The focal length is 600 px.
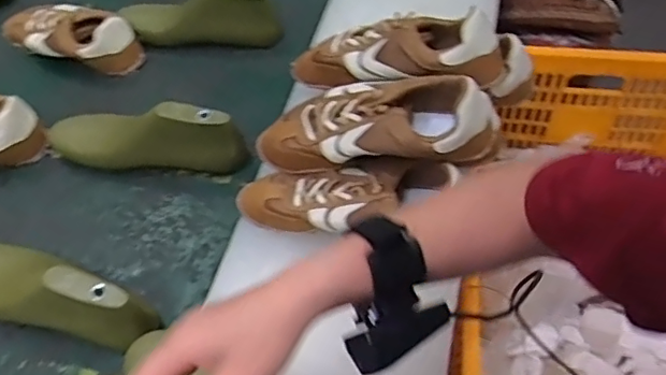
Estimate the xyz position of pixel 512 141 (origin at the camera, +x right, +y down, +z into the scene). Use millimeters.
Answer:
(348, -89, 1170)

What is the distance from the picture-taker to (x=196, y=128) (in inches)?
28.29

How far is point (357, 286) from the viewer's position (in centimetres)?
36.4

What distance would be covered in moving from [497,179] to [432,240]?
0.062 metres

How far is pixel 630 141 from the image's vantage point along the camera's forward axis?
112.1 cm

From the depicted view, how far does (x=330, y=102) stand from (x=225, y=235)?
8.03 inches

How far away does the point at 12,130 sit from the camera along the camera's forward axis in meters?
0.755

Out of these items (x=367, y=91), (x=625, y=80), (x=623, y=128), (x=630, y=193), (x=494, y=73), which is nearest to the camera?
(x=630, y=193)

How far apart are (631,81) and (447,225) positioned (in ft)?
2.491

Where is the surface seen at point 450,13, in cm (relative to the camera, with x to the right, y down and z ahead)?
(21.3, -31.5, 108.8)

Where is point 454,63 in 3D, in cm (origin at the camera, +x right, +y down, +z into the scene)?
(12.9, -13.1, 63.7)

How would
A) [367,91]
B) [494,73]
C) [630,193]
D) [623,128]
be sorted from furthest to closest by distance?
1. [623,128]
2. [494,73]
3. [367,91]
4. [630,193]

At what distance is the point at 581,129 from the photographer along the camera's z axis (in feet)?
3.692

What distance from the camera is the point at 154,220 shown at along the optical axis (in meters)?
0.728

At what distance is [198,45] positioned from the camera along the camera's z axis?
0.916 metres

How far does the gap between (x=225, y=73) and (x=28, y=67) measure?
0.376 meters

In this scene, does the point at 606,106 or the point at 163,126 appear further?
the point at 606,106

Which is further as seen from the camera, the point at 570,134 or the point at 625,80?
the point at 570,134

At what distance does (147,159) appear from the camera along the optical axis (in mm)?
753

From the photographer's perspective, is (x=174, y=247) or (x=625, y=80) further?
(x=625, y=80)

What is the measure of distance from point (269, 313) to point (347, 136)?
286 millimetres

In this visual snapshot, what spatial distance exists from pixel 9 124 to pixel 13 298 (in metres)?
0.242

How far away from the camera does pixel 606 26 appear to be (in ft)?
3.797
